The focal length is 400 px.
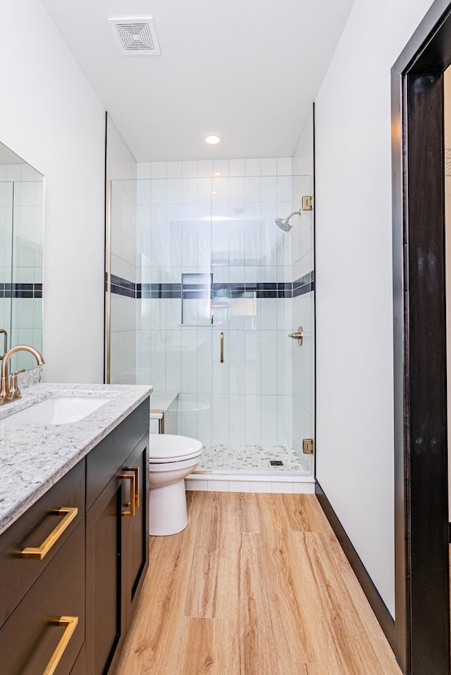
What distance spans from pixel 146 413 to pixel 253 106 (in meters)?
2.13

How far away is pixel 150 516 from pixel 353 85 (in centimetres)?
230

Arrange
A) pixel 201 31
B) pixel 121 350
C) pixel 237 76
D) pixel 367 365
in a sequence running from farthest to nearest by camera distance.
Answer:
pixel 121 350, pixel 237 76, pixel 201 31, pixel 367 365

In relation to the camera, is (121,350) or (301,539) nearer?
(301,539)

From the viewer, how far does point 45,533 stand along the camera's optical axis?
707mm

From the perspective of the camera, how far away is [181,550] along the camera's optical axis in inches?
75.8

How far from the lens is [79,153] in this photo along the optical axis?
2.22 metres

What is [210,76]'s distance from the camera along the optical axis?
2.29 metres

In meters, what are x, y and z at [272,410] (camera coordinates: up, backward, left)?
(-0.59, -3.23, -0.38)

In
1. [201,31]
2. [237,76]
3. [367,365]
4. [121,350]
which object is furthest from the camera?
[121,350]

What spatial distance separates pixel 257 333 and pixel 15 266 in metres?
2.01

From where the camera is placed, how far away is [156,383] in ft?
10.5

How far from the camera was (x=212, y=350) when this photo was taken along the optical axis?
126 inches

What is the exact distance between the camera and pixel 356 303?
1.79 metres

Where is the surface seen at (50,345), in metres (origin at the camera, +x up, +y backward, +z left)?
(-0.04, -1.88, 0.83)

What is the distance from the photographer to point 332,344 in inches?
86.7

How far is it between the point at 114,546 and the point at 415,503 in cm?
91

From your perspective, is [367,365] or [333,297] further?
[333,297]

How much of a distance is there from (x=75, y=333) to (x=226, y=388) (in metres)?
1.40

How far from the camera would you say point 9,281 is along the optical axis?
1.54 m

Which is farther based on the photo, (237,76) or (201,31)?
(237,76)

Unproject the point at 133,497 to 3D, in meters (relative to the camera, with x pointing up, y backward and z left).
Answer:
(-0.52, -1.28, 0.30)

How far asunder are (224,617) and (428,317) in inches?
51.3
